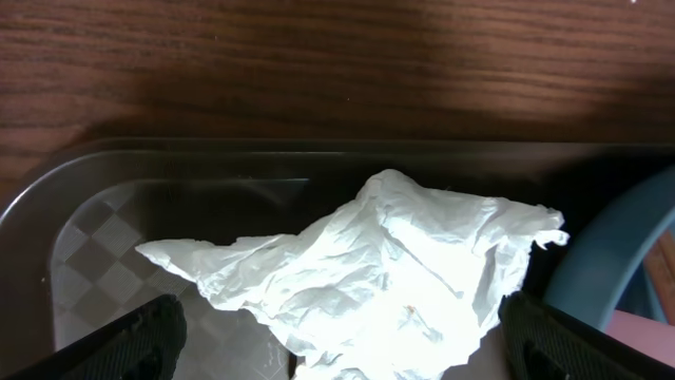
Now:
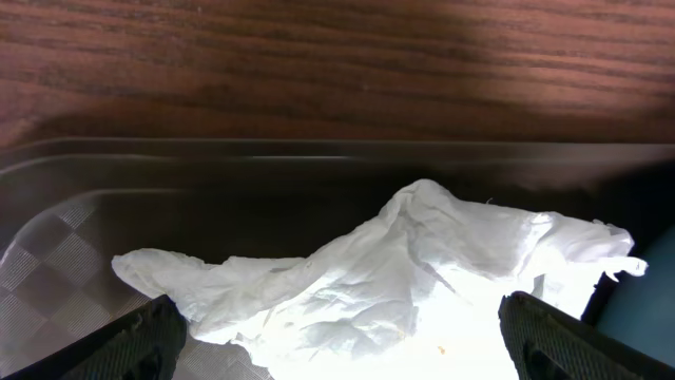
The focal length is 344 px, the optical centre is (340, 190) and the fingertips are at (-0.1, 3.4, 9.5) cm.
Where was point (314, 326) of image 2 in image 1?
[305, 291]
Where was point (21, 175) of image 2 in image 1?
[75, 168]
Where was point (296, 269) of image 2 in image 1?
[290, 245]
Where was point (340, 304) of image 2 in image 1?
[326, 272]
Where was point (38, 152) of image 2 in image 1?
[89, 150]
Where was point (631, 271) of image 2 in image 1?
[557, 241]
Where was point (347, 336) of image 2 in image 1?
[332, 296]
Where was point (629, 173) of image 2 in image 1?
[565, 166]
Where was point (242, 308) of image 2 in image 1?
[249, 280]
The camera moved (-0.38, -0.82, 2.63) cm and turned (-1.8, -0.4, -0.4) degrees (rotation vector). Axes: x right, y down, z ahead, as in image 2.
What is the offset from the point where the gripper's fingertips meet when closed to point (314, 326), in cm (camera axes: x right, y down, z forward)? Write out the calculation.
In image 1: (305, 291)
Lens distortion: small
Without the rotation = (305, 291) rotated by (1.8, 0.4, 0.4) degrees = (307, 279)
Parallax in y = 279 - 326 = -47 px
Pixels from centre = 279 - 190 = 89 px
Depth = (focal length * move down - pixels from centre * move ahead) / parallax = (344 * (-0.82) - 89 * 2.63) / (-47) = (-282.08 - 234.07) / (-47) = -516.15 / (-47) = 11.0 cm
Right of the camera = (x - centre x) * depth / focal length = (314 - 340) * 11.0 / 344 = -0.8 cm
Down from the camera = (y - centre y) * depth / focal length = (326 - 190) * 11.0 / 344 = 4.3 cm
From the fingertips = (right, down, depth) - fingertips = (-0.8, 4.3, 11.0) - (-0.1, 3.4, 9.5) = (-0.7, 0.9, 1.5) cm
Would the fingertips close on that exact spot? maybe
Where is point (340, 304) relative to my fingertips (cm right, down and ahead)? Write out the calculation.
In image 1: (326, 272)
Lens distortion: small
Without the rotation = (326, 272) rotated by (1.8, 0.4, 0.4) degrees = (328, 261)
Parallax in y = 261 - 304 = -43 px
Pixels from centre = 261 - 190 = 71 px
Depth = (focal length * move down - pixels from centre * move ahead) / parallax = (344 * (-0.82) - 71 * 2.63) / (-43) = (-282.08 - 186.73) / (-43) = -468.81 / (-43) = 10.9 cm
Right of the camera = (x - centre x) * depth / focal length = (340 - 340) * 10.9 / 344 = 0.0 cm
Down from the camera = (y - centre y) * depth / focal length = (304 - 190) * 10.9 / 344 = 3.6 cm
From the fingertips = (right, down, depth) - fingertips = (0.0, 3.6, 10.9) - (-0.1, 3.4, 9.5) = (0.1, 0.2, 1.4) cm
Would the fingertips close on that exact spot? maybe
